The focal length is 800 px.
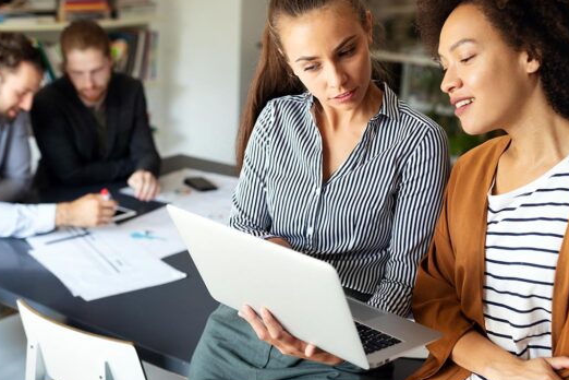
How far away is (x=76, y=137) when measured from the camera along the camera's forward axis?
2.88m

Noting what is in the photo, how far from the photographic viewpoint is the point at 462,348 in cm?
133

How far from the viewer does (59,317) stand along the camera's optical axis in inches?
71.5

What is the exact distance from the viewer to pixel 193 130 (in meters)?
5.00

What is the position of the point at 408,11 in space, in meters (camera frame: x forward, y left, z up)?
(4.95, -0.76, 1.10)

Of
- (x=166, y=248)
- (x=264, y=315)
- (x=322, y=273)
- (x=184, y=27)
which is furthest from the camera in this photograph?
(x=184, y=27)

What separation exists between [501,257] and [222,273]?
0.47 m

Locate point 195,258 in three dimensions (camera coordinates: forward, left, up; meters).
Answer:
(1.48, 0.16, -0.13)

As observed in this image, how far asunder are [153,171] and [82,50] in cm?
49

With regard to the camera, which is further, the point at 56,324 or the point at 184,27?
the point at 184,27

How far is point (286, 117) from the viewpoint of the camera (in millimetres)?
1677

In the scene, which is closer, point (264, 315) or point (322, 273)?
point (322, 273)

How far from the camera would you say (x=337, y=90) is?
1.52 metres

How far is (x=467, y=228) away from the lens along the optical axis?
1.36 metres

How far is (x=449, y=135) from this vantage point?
487cm

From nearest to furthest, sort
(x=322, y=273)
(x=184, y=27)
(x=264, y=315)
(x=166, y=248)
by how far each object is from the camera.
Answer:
(x=322, y=273) < (x=264, y=315) < (x=166, y=248) < (x=184, y=27)

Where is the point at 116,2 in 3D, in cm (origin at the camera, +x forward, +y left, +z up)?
(453, 96, 106)

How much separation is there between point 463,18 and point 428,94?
380 centimetres

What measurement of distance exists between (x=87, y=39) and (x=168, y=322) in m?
1.38

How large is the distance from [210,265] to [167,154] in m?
3.71

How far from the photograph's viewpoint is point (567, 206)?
3.98ft

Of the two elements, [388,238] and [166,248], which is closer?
[388,238]

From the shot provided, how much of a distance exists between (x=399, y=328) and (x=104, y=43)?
1.82 metres
